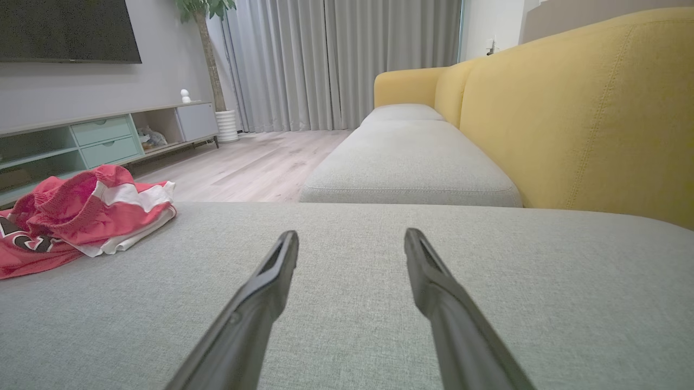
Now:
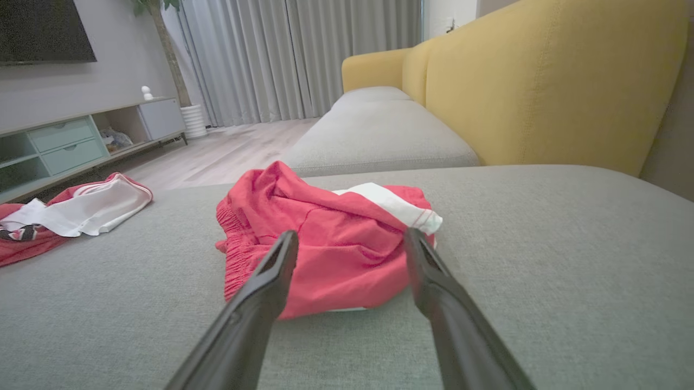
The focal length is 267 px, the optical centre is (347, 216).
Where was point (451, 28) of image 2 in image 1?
[491, 50]
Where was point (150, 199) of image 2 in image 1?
[173, 216]
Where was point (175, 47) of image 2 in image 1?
[216, 54]
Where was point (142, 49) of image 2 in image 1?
[185, 54]
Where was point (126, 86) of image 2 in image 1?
[166, 88]
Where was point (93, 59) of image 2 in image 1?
[138, 61]
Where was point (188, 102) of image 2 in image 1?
[223, 107]
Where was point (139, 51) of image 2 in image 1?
[182, 55]
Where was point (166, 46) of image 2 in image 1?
[207, 53]
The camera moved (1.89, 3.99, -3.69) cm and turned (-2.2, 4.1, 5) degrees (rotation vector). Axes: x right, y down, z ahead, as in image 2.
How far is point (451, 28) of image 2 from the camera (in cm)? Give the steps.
Same point in image 1: (491, 50)
Lens distortion: small
Without the rotation = (491, 50) rotated by (2.2, -4.1, -5) degrees = (455, 30)
Parallax in x = 455 - 451 = 4 px, too small to triangulate
Estimated depth ≈ 200.2 cm
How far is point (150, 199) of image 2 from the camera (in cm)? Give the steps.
Same point in image 1: (173, 216)
Lens distortion: small
Without the rotation = (173, 216) rotated by (2.2, -4.1, -5) degrees = (145, 222)
Parallax in y = 222 - 199 = 23 px
Pixels from centre = 222 - 216 = 6 px
Depth = (focal length · move down - pixels from centre · move ahead) / parallax = (267 · 3.99 - 6 · (-3.69)) / 23 = (1065.33 - (-22.14)) / 23 = 1087.47 / 23 = 47.3 cm
